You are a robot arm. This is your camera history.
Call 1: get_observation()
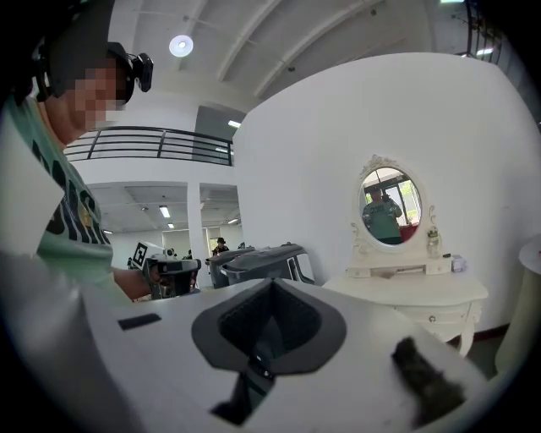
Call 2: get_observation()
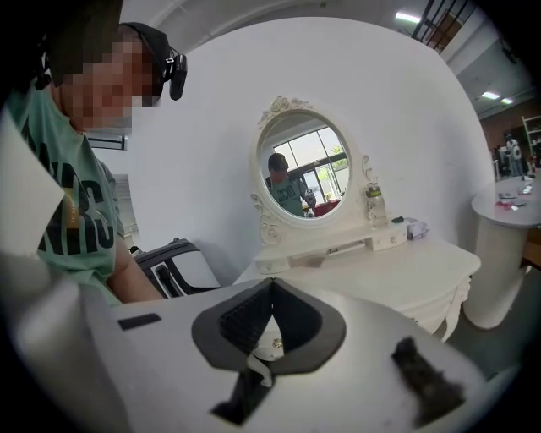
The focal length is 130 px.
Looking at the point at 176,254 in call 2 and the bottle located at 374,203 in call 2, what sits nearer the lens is the bottle located at 374,203 in call 2.
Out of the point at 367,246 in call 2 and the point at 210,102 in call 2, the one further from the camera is the point at 210,102 in call 2.
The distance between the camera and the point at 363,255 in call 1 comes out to 0.9 m.
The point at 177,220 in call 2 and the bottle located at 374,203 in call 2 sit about 1.3 m from each other.
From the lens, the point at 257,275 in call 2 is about 0.6 m away.
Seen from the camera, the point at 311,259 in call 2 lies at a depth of 0.6 m.
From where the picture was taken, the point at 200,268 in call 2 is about 0.7 m away.
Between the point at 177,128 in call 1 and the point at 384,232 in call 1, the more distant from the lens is the point at 177,128 in call 1.
